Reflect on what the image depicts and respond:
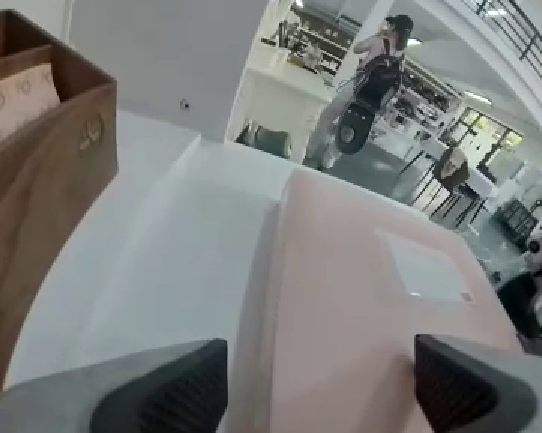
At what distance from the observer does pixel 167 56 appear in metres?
0.227

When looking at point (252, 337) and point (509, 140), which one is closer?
point (252, 337)

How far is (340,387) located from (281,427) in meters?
0.026

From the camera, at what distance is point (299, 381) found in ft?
0.229

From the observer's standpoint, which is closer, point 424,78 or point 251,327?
point 251,327

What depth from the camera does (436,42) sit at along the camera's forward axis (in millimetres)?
2889

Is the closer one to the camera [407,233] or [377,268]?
[377,268]

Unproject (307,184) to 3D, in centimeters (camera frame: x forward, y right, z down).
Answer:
(14.3, 2.3, -2.1)

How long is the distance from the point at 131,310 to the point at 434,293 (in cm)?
16.8

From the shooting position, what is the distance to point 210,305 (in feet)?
0.433

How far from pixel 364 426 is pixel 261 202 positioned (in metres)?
0.194

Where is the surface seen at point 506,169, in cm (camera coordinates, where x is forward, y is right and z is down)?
(292.8, 453.5, -105.9)

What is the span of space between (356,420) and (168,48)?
0.339 metres

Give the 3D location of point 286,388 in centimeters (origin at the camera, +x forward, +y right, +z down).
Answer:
(6.8, 0.3, 6.0)

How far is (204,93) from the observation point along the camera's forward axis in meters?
0.254

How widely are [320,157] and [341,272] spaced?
2265 mm

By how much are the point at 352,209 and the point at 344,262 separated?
1.61 inches

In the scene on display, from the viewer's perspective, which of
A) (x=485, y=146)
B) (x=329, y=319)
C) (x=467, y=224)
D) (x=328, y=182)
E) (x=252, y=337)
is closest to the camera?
(x=329, y=319)

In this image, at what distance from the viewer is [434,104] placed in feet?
10.928

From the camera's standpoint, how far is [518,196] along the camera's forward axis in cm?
274.5

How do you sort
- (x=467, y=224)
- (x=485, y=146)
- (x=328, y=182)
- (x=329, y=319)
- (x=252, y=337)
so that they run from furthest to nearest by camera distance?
(x=485, y=146)
(x=467, y=224)
(x=328, y=182)
(x=252, y=337)
(x=329, y=319)

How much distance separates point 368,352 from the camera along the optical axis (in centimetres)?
8.0

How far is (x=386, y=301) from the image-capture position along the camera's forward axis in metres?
0.096
